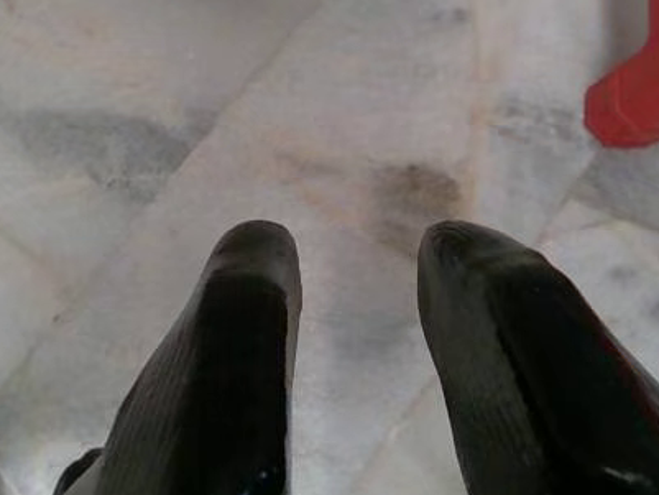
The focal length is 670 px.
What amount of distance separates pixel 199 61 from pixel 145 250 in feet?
0.66

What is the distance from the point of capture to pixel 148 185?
25.69 inches

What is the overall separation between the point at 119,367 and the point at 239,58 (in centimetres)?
33.2

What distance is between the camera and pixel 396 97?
684 mm

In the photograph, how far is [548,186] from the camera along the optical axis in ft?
2.28

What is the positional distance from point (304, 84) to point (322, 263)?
7.24 inches

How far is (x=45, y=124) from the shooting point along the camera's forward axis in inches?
25.42

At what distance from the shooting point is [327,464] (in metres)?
0.66

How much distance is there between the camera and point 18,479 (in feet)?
2.06

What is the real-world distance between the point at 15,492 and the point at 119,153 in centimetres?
34.1

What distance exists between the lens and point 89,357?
63.8 cm

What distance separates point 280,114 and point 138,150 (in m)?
0.15

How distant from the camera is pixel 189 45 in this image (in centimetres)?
66.5

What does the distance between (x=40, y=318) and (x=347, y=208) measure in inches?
12.70

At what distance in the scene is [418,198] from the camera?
2.234ft

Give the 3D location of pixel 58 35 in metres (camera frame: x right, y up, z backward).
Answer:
(-0.281, 0.219, -0.652)

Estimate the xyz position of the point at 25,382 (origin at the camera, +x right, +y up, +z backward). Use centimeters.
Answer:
(-29.6, -13.1, -63.1)

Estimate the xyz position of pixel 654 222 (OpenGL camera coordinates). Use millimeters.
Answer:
(326, 26, -704)
